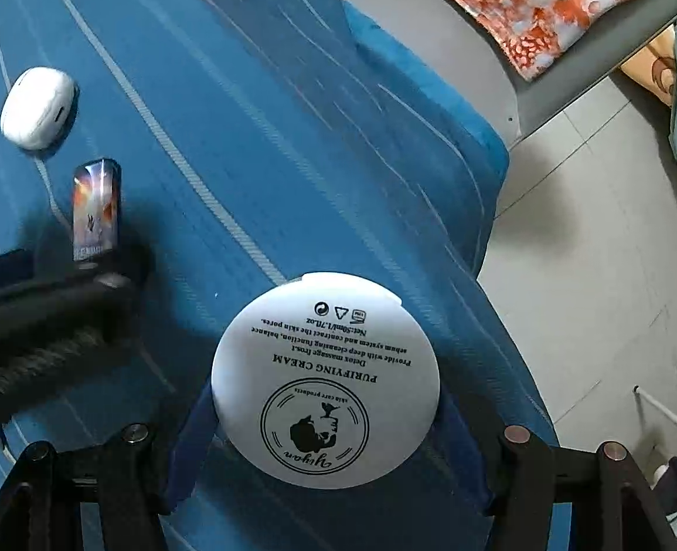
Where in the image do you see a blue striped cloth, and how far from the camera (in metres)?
x=234, y=114, 0.130 m
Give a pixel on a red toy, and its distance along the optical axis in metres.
No red toy in view, so I can't say.
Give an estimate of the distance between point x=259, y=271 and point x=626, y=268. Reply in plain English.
Going straight from point x=259, y=271 to point x=626, y=268 covers 1.093 m.
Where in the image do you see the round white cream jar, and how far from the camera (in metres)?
x=326, y=378, 0.084 m
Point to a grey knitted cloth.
The camera can't see the grey knitted cloth from here.
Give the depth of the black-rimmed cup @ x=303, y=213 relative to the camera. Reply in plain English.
I'd need a view that shows the black-rimmed cup, and this one doesn't.
